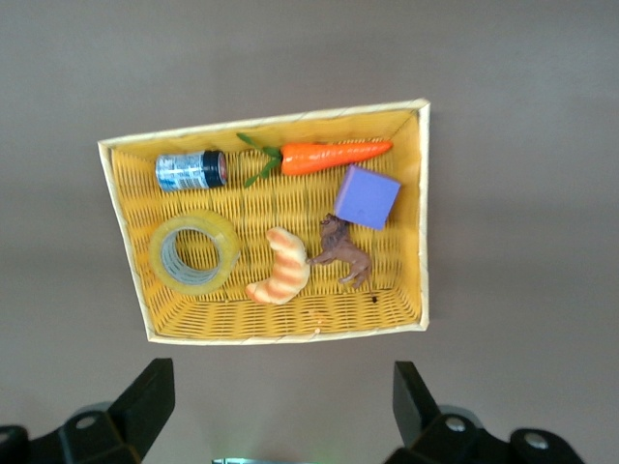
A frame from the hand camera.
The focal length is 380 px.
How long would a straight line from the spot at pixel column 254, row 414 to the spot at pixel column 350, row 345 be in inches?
7.9
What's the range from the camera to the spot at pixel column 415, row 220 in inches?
18.2
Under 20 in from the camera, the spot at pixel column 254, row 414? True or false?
false
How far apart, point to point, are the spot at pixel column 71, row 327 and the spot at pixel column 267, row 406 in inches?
13.2
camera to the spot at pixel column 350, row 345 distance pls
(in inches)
22.3
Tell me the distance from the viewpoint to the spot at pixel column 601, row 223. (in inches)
19.7
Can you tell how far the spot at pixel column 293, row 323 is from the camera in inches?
20.8
